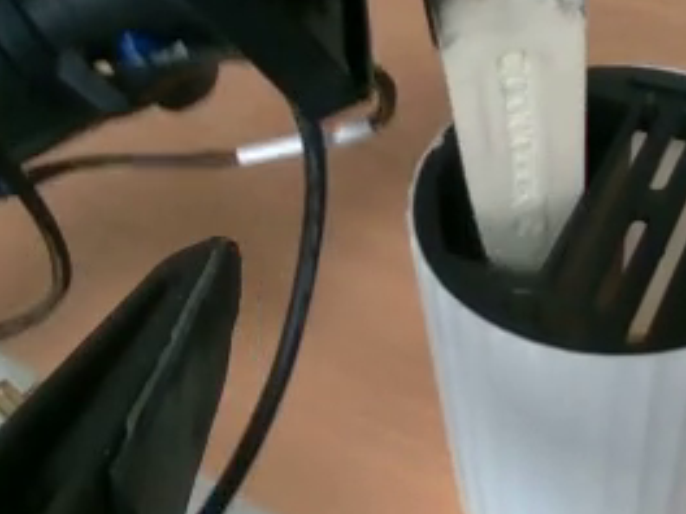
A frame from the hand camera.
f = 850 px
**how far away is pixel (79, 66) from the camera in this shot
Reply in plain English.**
24.4 centimeters from the camera.

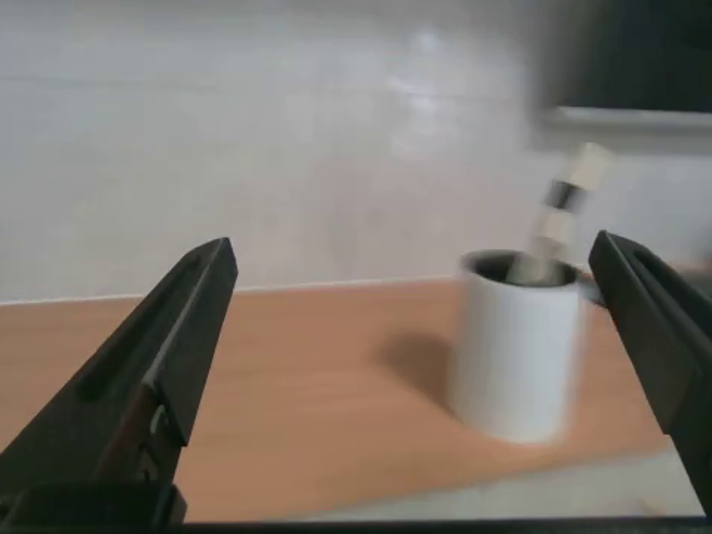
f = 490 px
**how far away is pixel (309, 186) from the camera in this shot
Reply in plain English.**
94.4 centimeters from the camera.

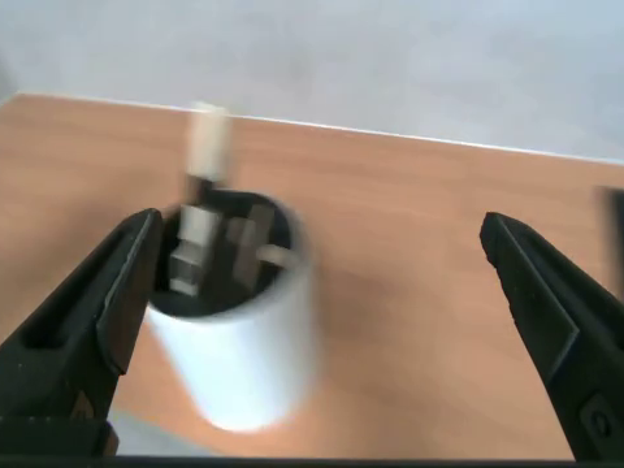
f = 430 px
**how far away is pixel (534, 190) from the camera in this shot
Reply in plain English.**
64.3 centimeters from the camera.

